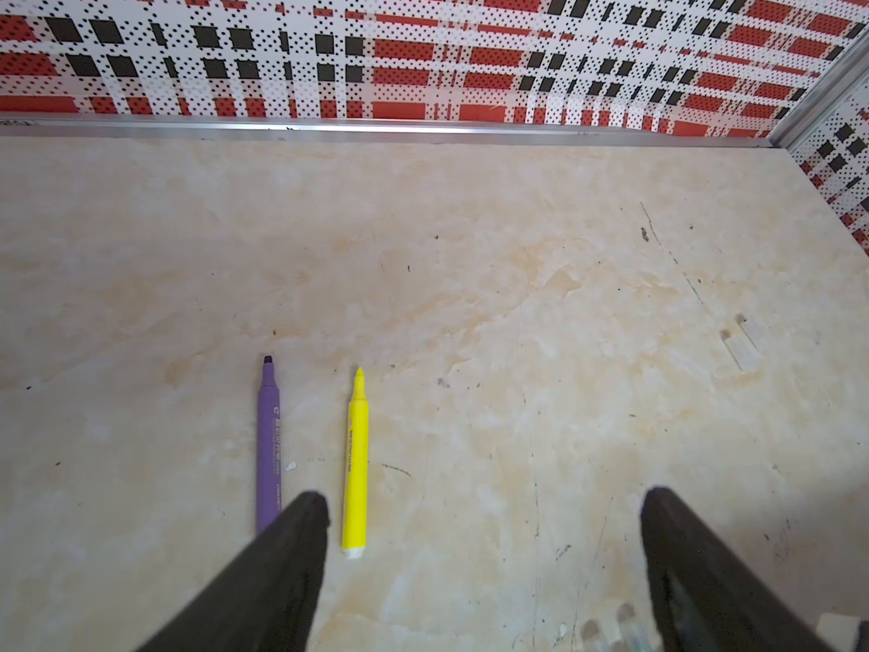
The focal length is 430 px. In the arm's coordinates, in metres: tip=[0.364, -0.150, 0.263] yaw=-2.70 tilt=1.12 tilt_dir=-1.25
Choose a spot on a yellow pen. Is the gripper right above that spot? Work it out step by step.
Yellow pen: at (356, 432)
Going straight down, the gripper lands at: (394, 575)
Gap right in the picture ≈ -0.038 m
Gap up in the picture ≈ 0.082 m
Picture right, in the arm's axes = (cos(yaw), sin(yaw)) = (cos(-2.70), sin(-2.70)) = (-0.904, -0.427)
Picture up, in the arm's axes = (-sin(yaw), cos(yaw)) = (0.427, -0.904)
Move = gap right · picture right + gap up · picture up = -0.038 · (-0.904, -0.427) + 0.082 · (0.427, -0.904) = (0.069, -0.058) m
New position = tip + move = (0.364, -0.150) + (0.069, -0.058) = (0.433, -0.208) m
Distance to move = √(0.069² + (-0.058)²) = 0.090 m
Lined up (within 0.02 m)? 0.090 ≥ 0.02, so no
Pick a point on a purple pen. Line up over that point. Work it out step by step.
Purple pen: at (268, 393)
Going straight down, the gripper lands at: (394, 575)
Gap right in the picture ≈ -0.106 m
Gap up in the picture ≈ 0.104 m
Picture right, in the arm's axes = (cos(yaw), sin(yaw)) = (cos(-2.70), sin(-2.70)) = (-0.904, -0.427)
Picture up, in the arm's axes = (-sin(yaw), cos(yaw)) = (0.427, -0.904)
Move = gap right · picture right + gap up · picture up = -0.106 · (-0.904, -0.427) + 0.104 · (0.427, -0.904) = (0.140, -0.049) m
New position = tip + move = (0.364, -0.150) + (0.140, -0.049) = (0.504, -0.199) m
Distance to move = √(0.140² + (-0.049)²) = 0.148 m
Lined up before the move (within 0.02 m)? 0.148 ≥ 0.02, so no
